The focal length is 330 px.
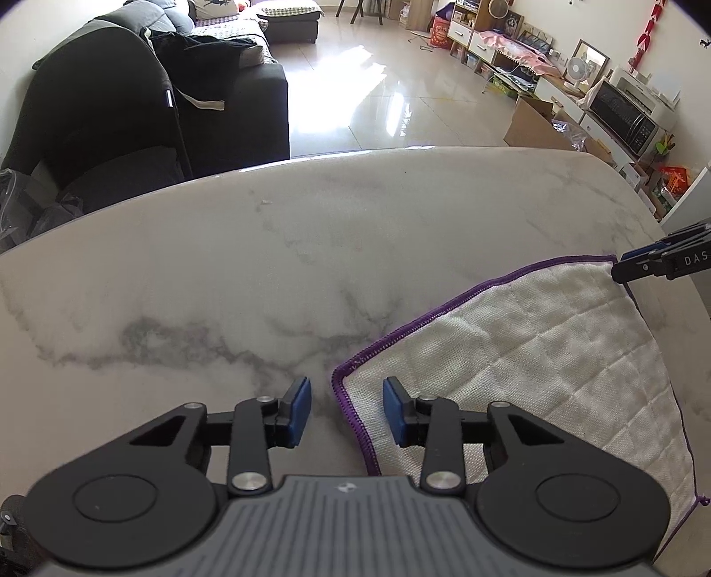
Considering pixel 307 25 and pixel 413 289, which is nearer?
pixel 413 289

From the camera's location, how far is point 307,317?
0.192 metres

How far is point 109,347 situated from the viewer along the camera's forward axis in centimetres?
16.8

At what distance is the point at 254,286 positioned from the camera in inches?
7.81

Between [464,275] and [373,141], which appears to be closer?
[464,275]

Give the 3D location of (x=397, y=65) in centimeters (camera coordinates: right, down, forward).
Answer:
(41.2, -192.5, 210.5)

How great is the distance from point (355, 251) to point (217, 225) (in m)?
0.100

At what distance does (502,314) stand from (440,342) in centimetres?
5.4

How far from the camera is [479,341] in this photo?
0.637 feet

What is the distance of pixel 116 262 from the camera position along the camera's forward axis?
19.7 cm

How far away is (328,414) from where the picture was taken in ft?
0.547

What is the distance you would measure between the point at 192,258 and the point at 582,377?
0.284m

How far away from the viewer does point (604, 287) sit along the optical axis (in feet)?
0.753

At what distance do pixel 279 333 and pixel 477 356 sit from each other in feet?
0.391

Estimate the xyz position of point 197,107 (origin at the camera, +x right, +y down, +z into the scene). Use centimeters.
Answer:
(-38.3, -51.3, 67.7)

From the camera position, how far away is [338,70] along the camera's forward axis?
193.7 centimetres

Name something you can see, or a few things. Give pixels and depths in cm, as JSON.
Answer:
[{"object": "dark sofa", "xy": [133, 111], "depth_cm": 53.4}, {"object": "towel", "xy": [547, 355], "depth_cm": 19.3}, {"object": "marble table", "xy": [249, 275], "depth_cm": 20.2}, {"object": "glossy tiled floor", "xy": [378, 89], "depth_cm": 182.2}]
